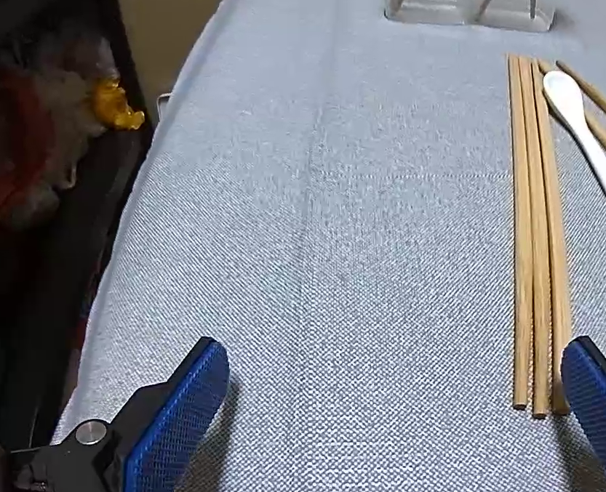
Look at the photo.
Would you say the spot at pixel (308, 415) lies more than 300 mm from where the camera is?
Nope.

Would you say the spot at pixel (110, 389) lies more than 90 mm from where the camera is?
Yep.

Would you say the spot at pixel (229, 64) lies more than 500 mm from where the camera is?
Nope.

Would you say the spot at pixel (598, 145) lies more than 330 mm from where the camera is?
Nope.

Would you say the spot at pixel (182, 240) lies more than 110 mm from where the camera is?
Yep.

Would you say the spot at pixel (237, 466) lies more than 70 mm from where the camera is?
Yep.

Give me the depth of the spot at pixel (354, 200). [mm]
Roughly 181 mm.

